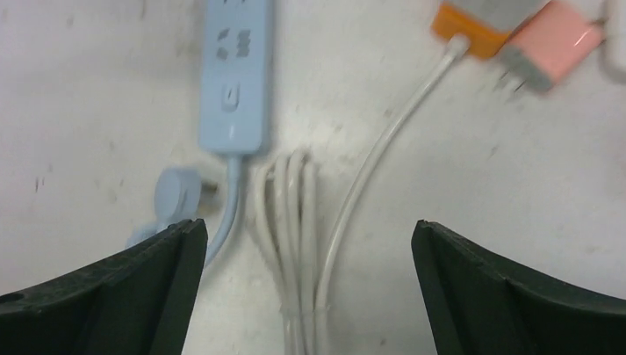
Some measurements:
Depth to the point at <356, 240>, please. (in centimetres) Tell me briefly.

The point at <356, 240> sits 26.3 cm from the camera.

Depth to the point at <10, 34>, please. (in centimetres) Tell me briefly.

The point at <10, 34> sits 30.8 cm from the camera.

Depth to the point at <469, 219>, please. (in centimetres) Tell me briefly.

The point at <469, 219> sits 25.7 cm from the camera.

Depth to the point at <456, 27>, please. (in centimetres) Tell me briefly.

The point at <456, 27> sits 25.0 cm from the camera.

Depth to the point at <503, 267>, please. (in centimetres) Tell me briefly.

The point at <503, 267> sits 9.5 cm from the camera.

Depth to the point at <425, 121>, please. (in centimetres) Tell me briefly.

The point at <425, 121> sits 26.8 cm from the camera.

